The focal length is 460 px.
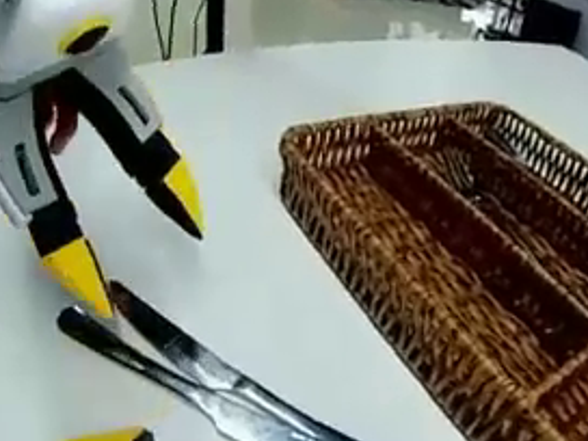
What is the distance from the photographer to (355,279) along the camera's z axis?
278mm

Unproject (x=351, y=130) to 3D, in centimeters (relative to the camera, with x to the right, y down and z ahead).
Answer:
(4.6, -7.4, 36.9)

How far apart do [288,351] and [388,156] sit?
0.183 meters

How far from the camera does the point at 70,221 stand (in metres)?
0.207

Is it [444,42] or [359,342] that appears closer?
[359,342]

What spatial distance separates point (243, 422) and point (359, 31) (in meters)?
3.685

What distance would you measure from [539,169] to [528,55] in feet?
1.830

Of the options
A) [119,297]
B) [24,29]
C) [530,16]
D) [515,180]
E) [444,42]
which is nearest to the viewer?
[24,29]

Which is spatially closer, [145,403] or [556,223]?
[145,403]

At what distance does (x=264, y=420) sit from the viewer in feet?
0.695

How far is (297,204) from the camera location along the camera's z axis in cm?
33.1

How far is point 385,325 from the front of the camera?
256 mm

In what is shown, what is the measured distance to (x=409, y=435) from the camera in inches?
8.27

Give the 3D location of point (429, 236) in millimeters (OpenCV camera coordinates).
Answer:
(99, 12, 324)

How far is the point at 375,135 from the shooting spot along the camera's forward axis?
369 millimetres

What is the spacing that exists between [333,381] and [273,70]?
1.479ft

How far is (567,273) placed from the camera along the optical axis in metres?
0.298

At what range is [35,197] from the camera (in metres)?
0.196

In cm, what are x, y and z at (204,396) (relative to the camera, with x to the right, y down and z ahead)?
(-4.8, 8.9, 22.0)

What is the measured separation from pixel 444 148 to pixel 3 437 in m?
0.413

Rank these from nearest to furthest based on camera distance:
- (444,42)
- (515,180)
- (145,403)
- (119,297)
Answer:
(145,403), (119,297), (515,180), (444,42)

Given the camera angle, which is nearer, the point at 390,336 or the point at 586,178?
the point at 390,336

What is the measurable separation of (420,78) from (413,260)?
382 millimetres
